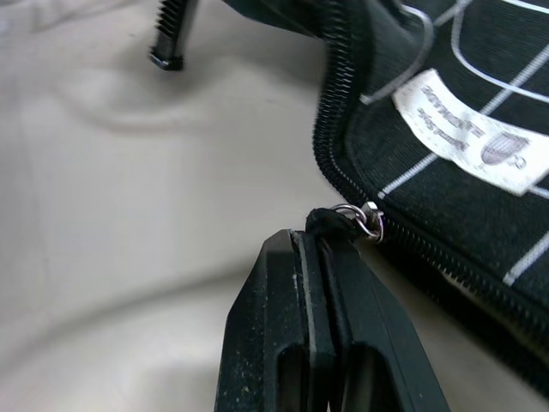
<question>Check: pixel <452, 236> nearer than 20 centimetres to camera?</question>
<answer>yes</answer>
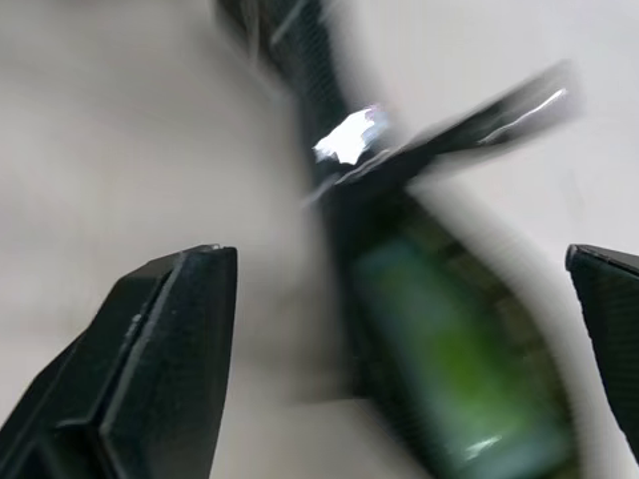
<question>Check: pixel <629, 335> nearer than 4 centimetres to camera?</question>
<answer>no</answer>
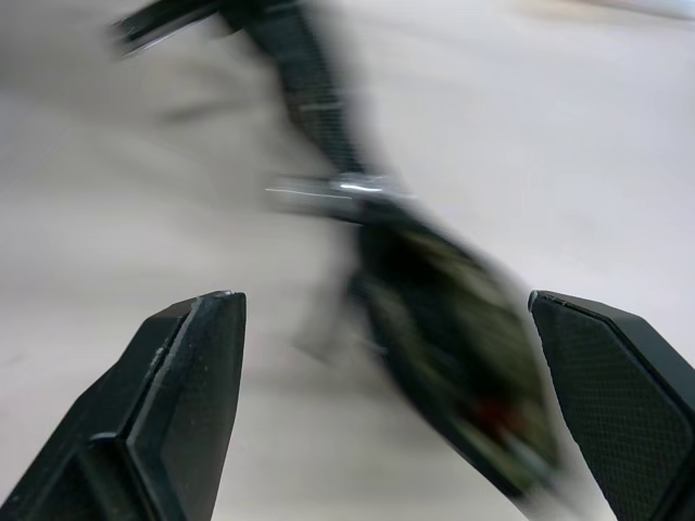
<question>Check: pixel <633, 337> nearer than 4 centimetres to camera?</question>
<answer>no</answer>
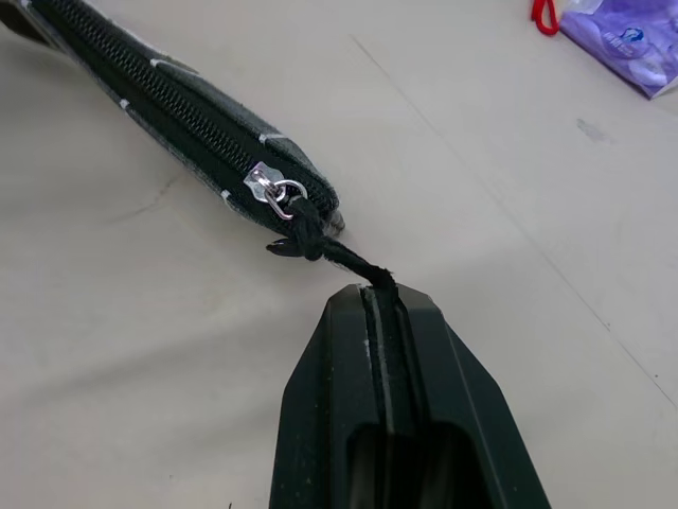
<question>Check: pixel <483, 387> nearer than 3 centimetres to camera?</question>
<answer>no</answer>
